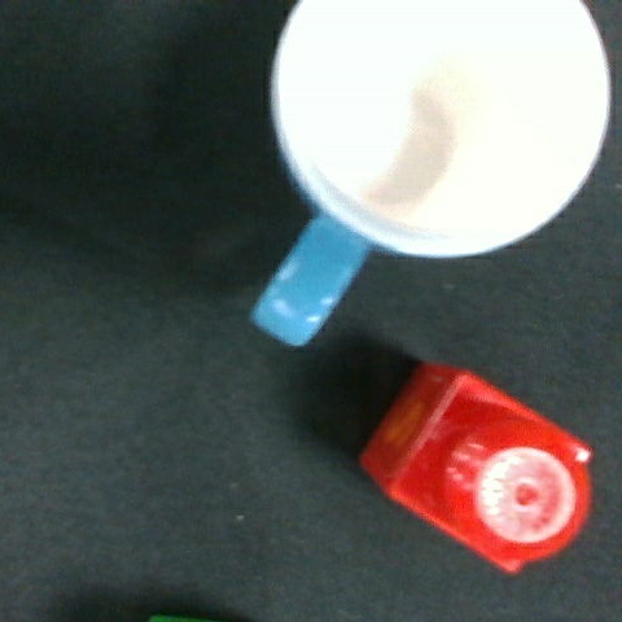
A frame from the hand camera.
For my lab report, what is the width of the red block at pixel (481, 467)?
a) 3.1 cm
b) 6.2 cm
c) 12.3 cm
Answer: a)
